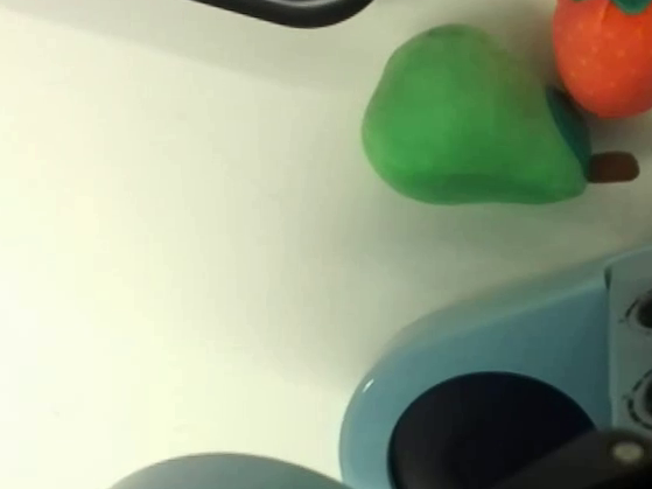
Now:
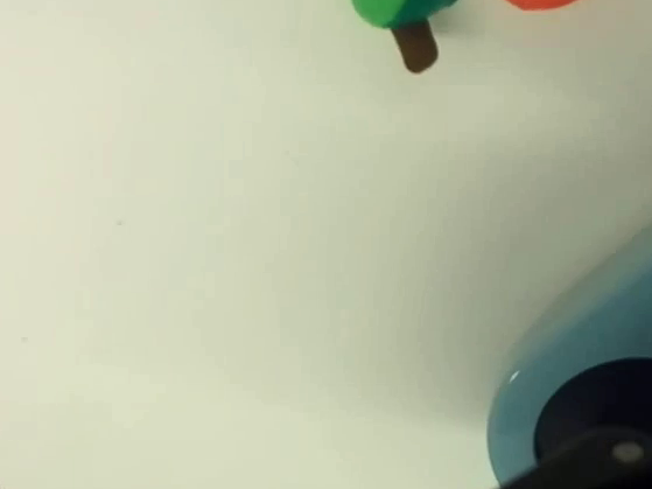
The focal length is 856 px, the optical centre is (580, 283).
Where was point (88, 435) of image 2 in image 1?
out of view
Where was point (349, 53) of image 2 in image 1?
[297, 297]
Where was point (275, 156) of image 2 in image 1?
[214, 374]
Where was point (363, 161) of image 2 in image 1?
[296, 388]
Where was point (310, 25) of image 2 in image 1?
[265, 270]
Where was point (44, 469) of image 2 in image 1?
out of view
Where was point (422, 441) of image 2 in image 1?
out of view
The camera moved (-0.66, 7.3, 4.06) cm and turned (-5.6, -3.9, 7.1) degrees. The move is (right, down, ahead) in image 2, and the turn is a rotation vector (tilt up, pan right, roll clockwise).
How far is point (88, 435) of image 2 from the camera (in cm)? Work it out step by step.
Same point in image 1: out of view, so can't triangulate
Depth ≈ 42.4 cm
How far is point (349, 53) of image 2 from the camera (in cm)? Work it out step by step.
Same point in image 1: (297, 297)
Lens distortion: small
With the camera's turn undone = (297, 297) rotated by (5.6, 3.9, -7.1) degrees = (359, 245)
Disparity in y = 245 - 53 = 192 px
Pixels from centre = 245 - 283 = -38 px
Depth = (focal length · move down - pixels from centre · move ahead) / disparity = (856 · 7.3 - (-38) · 4.06) / 192 = (6248.8 - (-154.28)) / 192 = 6403.08 / 192 = 33.3 cm
